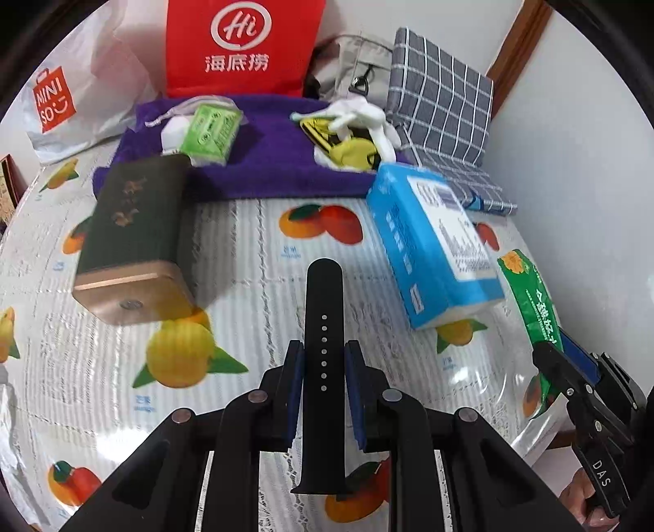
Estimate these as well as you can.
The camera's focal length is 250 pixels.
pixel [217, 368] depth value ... 155 mm
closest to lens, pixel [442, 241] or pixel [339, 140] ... Pixel [442, 241]
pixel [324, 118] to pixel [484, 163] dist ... 526 mm
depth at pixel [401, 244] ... 212 mm
